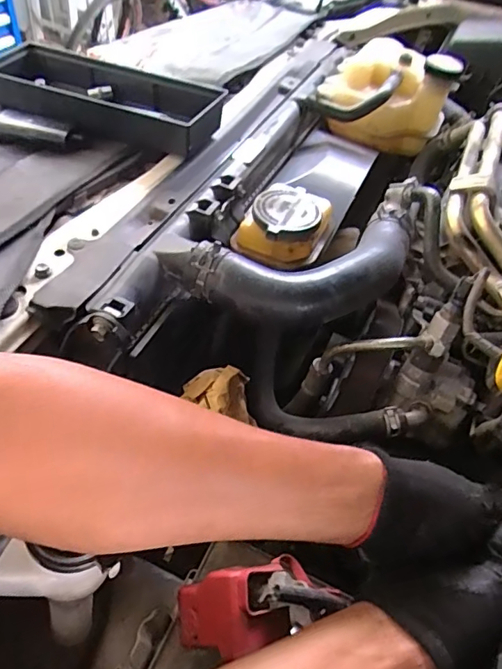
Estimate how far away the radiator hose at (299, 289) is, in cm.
44.7
